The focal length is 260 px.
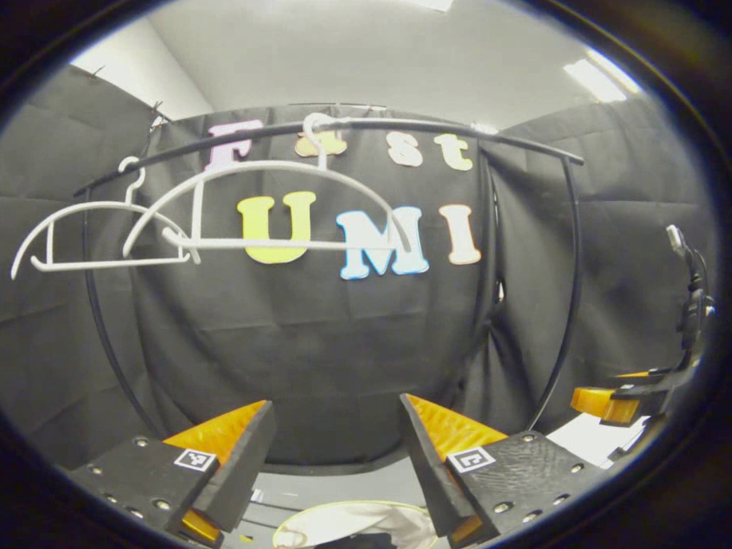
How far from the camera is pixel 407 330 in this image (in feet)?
1.54

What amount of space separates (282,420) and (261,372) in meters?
0.14

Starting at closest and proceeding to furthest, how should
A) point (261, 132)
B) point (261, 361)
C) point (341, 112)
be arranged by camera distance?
1. point (261, 132)
2. point (261, 361)
3. point (341, 112)

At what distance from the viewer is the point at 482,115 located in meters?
1.17

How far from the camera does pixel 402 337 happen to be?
0.47 metres

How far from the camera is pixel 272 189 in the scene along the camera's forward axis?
1.627ft

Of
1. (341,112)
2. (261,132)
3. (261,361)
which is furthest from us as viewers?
(341,112)

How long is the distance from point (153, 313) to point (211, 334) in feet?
0.49

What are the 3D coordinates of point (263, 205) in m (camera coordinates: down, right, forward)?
(-0.166, -0.212, 0.488)

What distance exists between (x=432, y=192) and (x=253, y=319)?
0.55 m

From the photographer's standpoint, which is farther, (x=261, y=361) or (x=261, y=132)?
(x=261, y=361)

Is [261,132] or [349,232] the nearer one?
[261,132]

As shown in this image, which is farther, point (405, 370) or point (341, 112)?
point (341, 112)

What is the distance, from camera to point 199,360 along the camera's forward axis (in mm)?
407

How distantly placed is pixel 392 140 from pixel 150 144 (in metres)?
0.84

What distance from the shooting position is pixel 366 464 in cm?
47.8

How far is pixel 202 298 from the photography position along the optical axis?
409 mm

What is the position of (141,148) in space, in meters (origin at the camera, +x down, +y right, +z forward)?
(-0.545, -0.811, 0.548)

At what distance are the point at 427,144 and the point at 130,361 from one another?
1009 mm

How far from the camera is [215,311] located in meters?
0.41

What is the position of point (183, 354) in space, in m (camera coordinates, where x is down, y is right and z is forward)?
(0.191, -0.366, 0.400)

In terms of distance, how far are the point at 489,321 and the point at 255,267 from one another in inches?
19.14

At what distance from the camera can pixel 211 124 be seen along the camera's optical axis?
1.927ft
